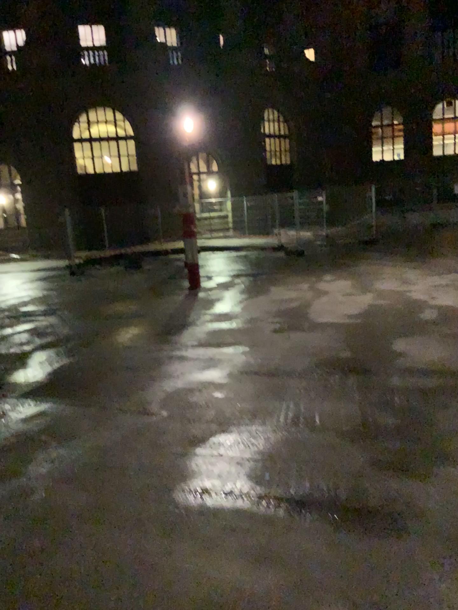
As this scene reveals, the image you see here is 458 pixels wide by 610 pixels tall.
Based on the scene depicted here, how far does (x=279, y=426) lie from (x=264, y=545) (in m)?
1.23

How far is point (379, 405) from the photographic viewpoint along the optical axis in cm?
356

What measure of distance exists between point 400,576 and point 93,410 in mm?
2558

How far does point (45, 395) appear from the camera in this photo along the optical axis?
4246mm

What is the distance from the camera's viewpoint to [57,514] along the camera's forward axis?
97.4 inches

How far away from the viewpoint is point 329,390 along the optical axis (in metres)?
3.93

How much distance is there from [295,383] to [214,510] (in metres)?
1.87

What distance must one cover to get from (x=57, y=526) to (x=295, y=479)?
1.19m

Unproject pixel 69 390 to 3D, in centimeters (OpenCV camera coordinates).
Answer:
(-135, 79, 433)

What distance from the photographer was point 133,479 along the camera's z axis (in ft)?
9.06

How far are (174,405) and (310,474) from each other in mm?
1414

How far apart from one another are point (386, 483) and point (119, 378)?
269cm

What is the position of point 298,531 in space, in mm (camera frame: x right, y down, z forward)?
(304, 1012, 2205)

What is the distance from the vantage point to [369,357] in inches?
183

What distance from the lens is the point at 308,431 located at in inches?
127

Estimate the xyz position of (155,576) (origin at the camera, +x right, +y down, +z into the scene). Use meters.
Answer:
(-0.28, 1.08, 1.98)

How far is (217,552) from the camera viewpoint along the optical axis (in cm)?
210

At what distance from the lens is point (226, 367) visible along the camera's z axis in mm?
4703
